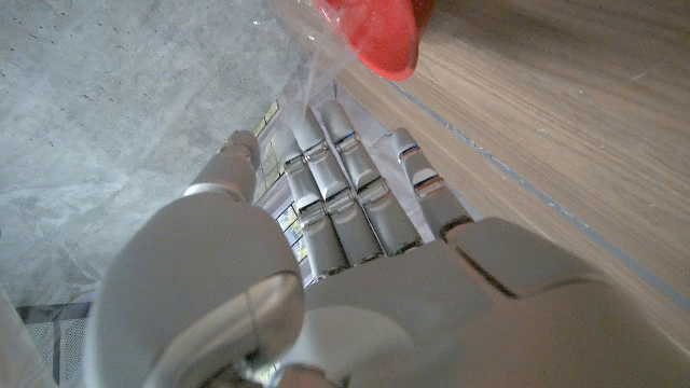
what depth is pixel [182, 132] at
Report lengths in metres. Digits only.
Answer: 0.951
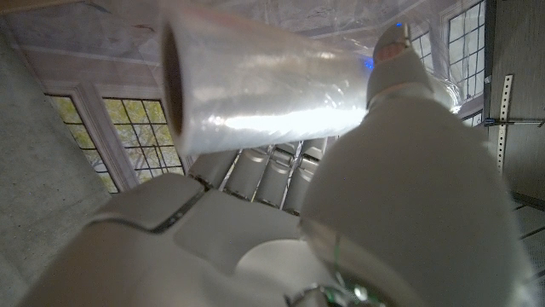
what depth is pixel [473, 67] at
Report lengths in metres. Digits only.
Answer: 0.796
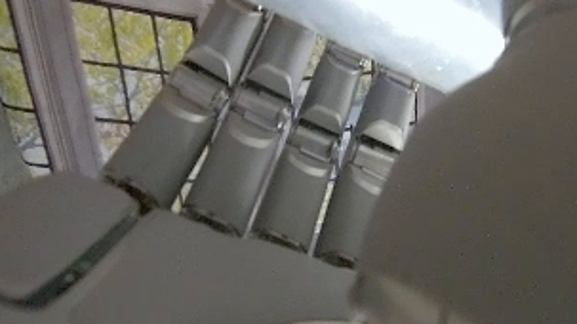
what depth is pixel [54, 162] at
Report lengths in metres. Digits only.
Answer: 0.620
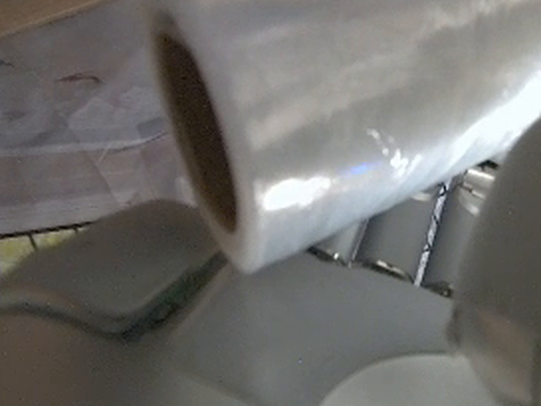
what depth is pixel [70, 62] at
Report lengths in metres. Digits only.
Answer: 0.721
